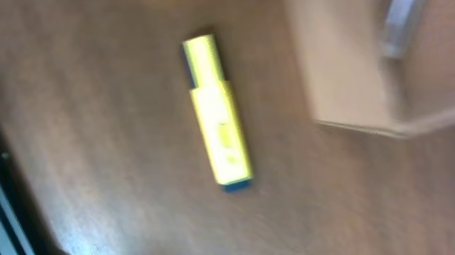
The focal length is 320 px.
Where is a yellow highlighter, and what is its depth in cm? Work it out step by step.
Position in the image: (212, 96)
Endpoints: (194, 37), (238, 188)
Size in pixels = sqrt((238 - 194)^2 + (188 - 37)^2) = 157 px
True size ≈ 11.8 cm
Depth = focal length * true size / size in pixels = 320 * 11.8 / 157 = 24.1 cm
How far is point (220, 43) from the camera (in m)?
0.24
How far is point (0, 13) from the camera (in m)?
0.24
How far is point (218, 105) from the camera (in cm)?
23.7
